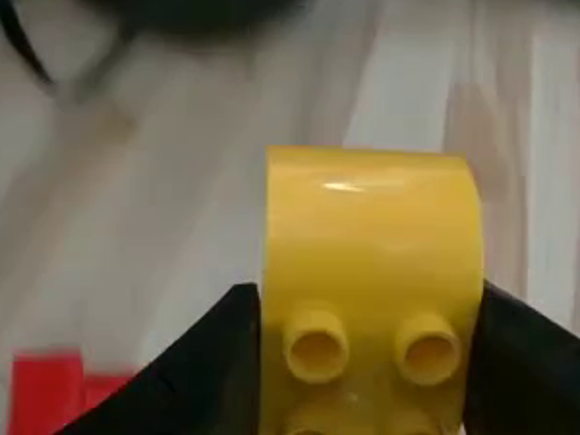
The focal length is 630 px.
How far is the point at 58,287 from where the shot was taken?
23.0 cm

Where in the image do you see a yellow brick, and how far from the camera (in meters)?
[368,321], 0.091 meters

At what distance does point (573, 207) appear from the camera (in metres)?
0.281

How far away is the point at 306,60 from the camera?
32.8 centimetres

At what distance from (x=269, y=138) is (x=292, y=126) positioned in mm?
14

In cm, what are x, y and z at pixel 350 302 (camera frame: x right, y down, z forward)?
(0.9, 1.2, 9.1)

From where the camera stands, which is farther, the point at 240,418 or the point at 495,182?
the point at 495,182

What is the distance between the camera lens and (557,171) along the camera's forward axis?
11.60 inches

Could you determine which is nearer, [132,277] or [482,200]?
[132,277]

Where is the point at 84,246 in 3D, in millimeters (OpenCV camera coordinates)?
(-78, 11, 241)

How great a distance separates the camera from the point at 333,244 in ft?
0.297

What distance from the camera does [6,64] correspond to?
30.2cm

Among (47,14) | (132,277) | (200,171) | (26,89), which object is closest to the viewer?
(132,277)

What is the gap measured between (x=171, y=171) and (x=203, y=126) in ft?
0.103

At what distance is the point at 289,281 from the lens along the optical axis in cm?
9.0

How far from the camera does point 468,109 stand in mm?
318

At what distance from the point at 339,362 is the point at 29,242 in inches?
7.23

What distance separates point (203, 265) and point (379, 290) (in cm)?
15.8
